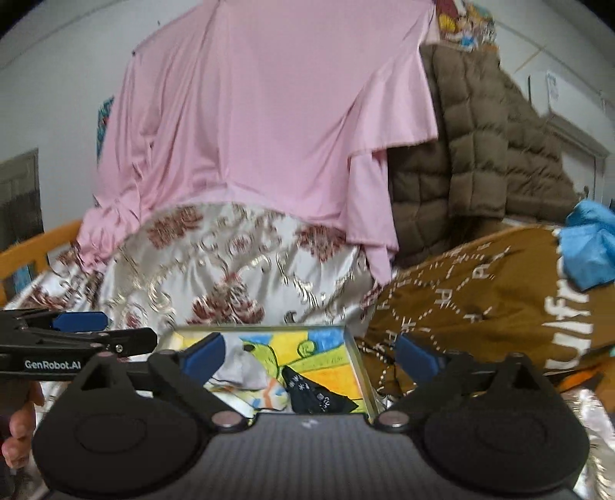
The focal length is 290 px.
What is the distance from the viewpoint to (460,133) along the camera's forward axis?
52.8 cm

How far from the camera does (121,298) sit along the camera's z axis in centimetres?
50.6

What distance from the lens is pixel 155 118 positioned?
2.852 ft

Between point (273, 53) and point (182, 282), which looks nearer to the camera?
point (182, 282)

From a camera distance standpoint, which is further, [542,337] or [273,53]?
[273,53]

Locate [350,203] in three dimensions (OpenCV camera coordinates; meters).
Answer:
(0.098, -0.161, 0.709)

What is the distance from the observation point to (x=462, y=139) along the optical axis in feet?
1.715

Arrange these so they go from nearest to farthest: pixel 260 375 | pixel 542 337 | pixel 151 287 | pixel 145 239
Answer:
1. pixel 542 337
2. pixel 260 375
3. pixel 151 287
4. pixel 145 239

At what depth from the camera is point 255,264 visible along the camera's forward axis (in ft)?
1.935

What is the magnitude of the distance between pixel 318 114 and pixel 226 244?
1.962 feet

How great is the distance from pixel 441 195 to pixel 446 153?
10.8 centimetres

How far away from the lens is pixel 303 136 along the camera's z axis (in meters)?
0.921

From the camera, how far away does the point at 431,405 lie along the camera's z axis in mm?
60

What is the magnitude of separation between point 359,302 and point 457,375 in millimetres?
561

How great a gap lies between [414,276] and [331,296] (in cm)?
18.2

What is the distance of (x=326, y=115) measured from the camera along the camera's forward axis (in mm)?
900

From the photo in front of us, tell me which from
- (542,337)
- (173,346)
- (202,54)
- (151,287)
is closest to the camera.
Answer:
(542,337)

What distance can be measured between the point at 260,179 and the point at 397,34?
810 mm

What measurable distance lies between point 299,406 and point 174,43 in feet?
4.219

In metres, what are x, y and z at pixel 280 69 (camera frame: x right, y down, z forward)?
(-0.112, -0.715, 0.851)

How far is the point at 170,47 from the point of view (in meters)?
0.786

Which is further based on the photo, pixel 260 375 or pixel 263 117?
pixel 263 117

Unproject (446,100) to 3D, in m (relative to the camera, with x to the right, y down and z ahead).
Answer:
(0.325, -0.402, 0.547)
